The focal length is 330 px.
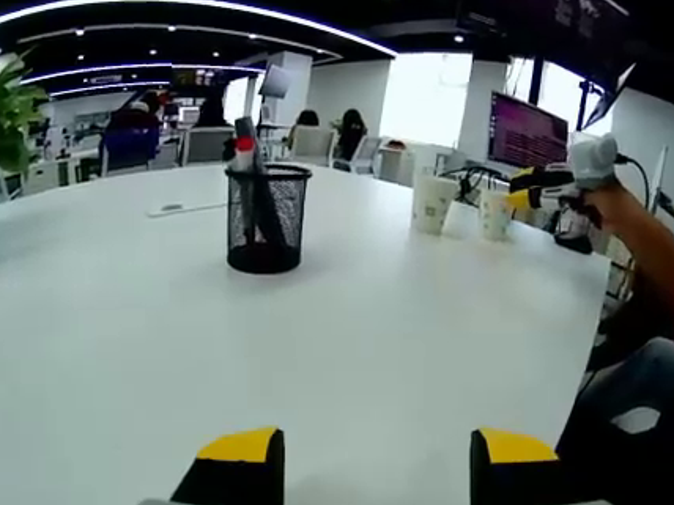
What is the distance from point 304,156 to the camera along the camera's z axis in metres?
3.36

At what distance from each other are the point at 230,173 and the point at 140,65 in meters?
6.85

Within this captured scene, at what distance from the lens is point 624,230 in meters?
0.33

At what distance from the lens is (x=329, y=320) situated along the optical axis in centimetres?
26.3

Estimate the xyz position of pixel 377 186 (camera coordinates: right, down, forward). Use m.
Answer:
(0.115, -0.195, 0.962)

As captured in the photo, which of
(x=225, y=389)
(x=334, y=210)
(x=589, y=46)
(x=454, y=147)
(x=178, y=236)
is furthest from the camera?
(x=454, y=147)

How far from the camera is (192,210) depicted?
537 millimetres

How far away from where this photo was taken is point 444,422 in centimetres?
16.6

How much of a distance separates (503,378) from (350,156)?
13.149 feet

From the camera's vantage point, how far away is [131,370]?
17.7 cm

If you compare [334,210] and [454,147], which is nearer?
[334,210]

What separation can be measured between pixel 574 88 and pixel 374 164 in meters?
2.93

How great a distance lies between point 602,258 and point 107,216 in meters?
1.01

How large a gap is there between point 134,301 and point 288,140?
10.894ft

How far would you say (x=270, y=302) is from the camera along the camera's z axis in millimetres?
279

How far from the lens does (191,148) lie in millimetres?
2523

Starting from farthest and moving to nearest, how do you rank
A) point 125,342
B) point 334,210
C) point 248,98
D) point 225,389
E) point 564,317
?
1. point 248,98
2. point 334,210
3. point 564,317
4. point 125,342
5. point 225,389

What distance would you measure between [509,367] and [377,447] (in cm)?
13.2

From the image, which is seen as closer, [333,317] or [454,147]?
[333,317]

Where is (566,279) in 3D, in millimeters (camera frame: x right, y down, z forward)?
(351, 33, 425)

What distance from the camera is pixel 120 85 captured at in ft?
15.98

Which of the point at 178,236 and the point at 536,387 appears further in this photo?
the point at 178,236

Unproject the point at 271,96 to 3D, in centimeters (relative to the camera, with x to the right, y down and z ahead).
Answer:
(-77.4, -179.7, 350.0)
